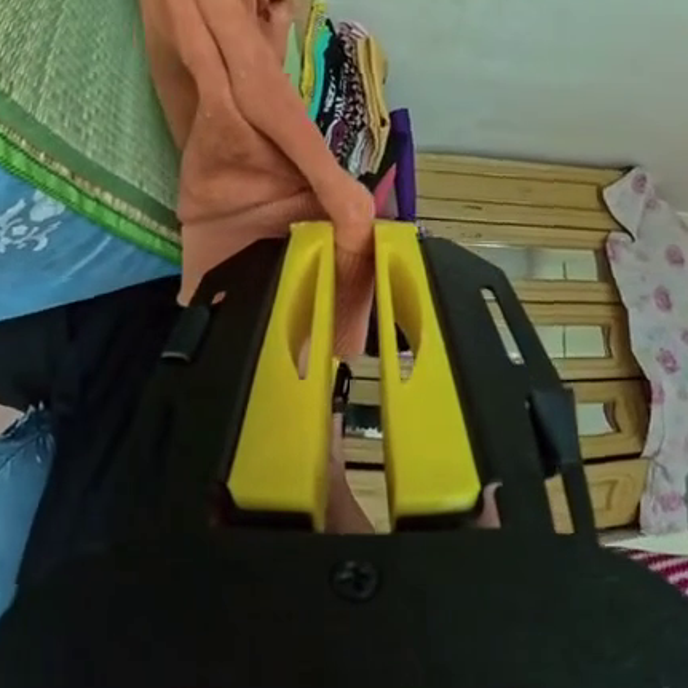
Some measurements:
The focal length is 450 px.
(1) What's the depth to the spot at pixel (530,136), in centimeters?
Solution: 168.1 centimeters
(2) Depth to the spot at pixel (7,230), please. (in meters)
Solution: 0.211 meters
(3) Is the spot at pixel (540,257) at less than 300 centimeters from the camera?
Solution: yep
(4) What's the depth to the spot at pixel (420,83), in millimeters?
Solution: 1406 millimeters
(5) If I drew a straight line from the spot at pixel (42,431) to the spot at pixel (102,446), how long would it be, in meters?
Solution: 0.065 meters
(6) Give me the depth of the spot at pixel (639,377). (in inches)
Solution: 70.1 inches
